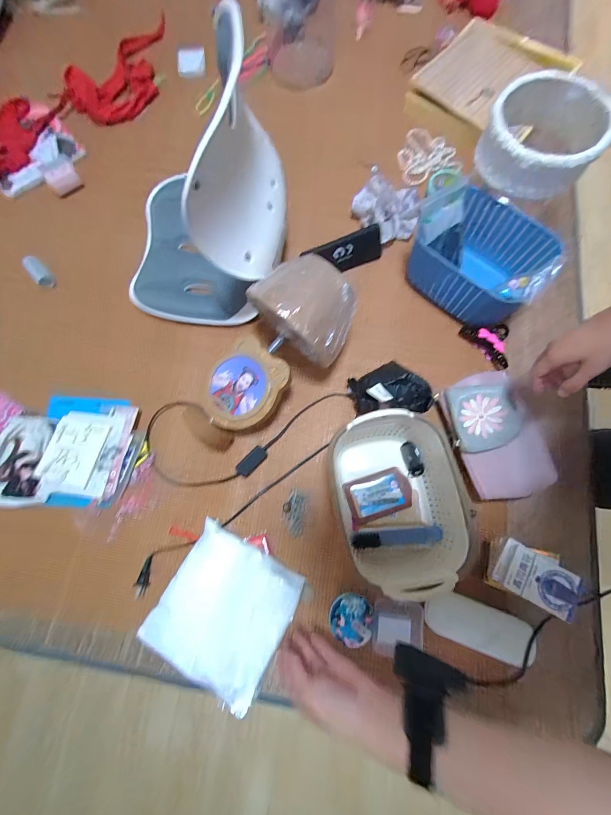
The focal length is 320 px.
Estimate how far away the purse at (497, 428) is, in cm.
53.1
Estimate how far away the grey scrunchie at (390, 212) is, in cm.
65.3
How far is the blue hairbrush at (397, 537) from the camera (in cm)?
50.0
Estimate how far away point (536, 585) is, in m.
0.422
